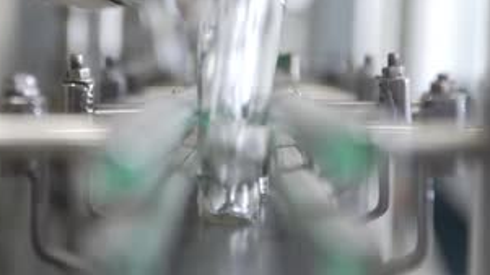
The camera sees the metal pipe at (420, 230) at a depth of 1259 mm.
